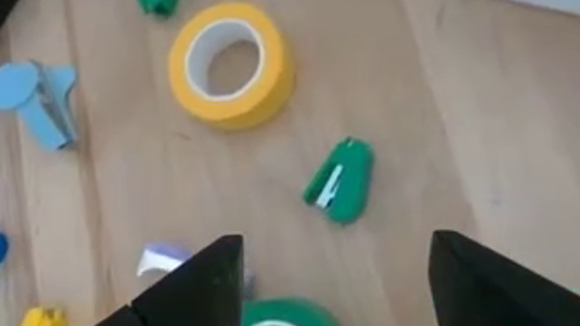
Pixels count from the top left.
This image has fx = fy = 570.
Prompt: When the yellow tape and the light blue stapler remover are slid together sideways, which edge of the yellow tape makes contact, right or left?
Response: left

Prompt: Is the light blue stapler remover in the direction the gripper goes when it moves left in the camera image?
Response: yes

